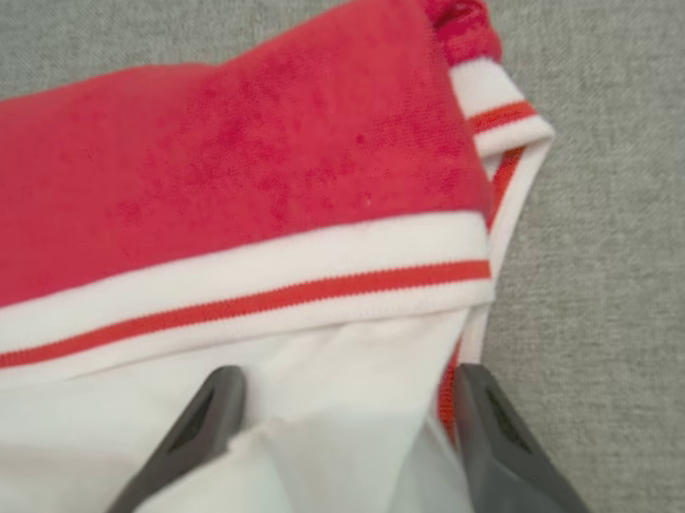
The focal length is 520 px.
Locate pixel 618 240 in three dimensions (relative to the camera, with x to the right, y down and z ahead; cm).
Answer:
(5.0, -0.3, 9.7)

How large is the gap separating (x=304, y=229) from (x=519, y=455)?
0.052 m

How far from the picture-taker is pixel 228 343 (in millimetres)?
99

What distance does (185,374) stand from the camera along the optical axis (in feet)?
0.323

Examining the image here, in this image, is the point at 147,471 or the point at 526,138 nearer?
the point at 147,471

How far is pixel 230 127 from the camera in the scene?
103 mm

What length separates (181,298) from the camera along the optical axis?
9.9cm

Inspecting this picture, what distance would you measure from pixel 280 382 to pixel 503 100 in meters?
0.068

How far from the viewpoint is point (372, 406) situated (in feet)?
0.289

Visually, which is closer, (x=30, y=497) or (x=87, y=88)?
(x=30, y=497)

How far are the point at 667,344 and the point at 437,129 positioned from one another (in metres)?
0.055

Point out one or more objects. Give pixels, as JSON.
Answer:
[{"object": "white striped band", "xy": [190, 308]}]

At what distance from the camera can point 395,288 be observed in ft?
0.304

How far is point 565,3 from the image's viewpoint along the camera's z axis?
0.117 metres

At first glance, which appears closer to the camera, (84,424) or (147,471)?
(147,471)

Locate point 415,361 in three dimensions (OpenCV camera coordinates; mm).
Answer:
(13, 18, 90)

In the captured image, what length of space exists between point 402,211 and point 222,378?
0.043 m

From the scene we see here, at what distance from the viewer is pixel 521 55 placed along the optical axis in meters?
0.113
